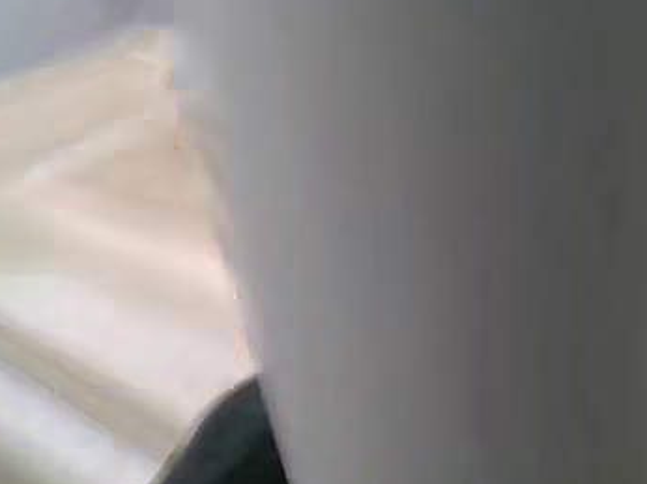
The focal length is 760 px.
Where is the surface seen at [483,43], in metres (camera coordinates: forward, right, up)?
(0.042, 0.009, 0.011)

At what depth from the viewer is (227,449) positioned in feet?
0.229

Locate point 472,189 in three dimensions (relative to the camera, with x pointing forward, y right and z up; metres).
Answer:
(0.045, 0.009, 0.003)

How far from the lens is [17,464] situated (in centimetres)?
22.9

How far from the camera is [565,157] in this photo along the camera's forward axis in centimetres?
4.4

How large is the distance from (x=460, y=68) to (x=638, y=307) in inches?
0.77

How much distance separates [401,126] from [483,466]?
0.023m

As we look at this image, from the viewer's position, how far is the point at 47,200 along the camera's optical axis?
14.07 inches

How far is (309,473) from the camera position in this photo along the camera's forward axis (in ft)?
0.186

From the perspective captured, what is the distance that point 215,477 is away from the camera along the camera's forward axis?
2.64 inches

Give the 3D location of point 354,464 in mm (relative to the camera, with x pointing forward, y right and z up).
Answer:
(52, 2, -16)

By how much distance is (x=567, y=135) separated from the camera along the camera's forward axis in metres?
0.043

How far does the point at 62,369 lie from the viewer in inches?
10.58

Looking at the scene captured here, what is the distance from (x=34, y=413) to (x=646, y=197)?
236mm

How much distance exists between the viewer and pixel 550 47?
4.1 cm
